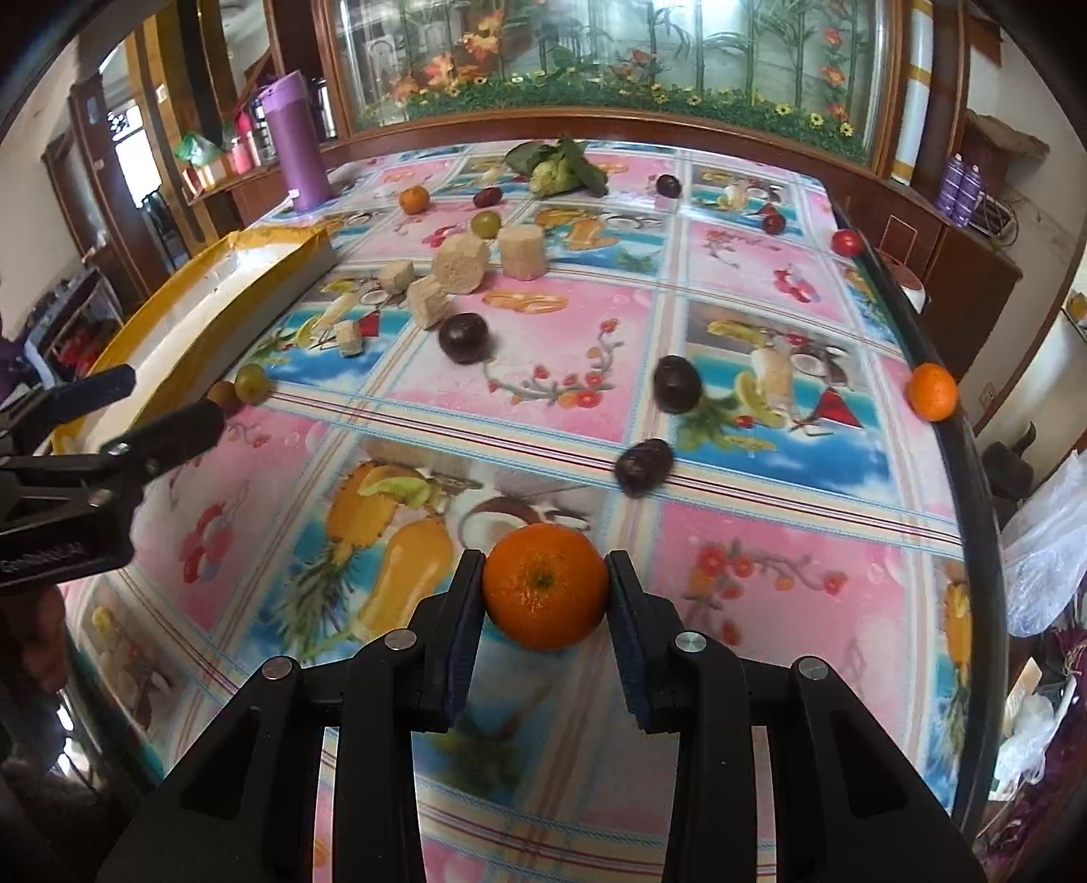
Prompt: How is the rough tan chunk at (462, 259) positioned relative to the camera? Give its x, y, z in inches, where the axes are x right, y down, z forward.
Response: [-1.9, -4.8, 9.4]

